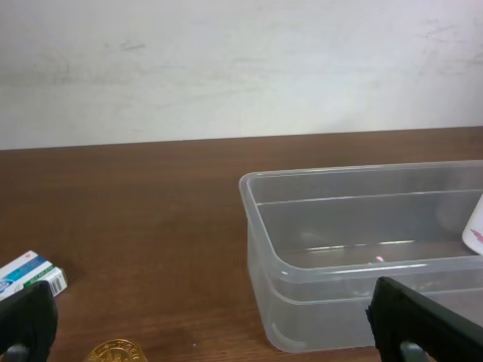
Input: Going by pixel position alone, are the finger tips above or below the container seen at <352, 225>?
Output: below
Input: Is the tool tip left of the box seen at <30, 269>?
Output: no
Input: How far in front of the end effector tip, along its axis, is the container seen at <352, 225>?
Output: about 22.2 cm
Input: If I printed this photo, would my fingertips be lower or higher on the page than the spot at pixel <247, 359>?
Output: higher
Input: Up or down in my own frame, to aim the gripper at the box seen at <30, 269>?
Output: down
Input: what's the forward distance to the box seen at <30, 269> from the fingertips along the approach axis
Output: about 16.3 cm
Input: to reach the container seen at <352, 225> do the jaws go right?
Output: yes
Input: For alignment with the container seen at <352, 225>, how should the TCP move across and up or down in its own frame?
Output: 14.6 cm right and 12.3 cm down
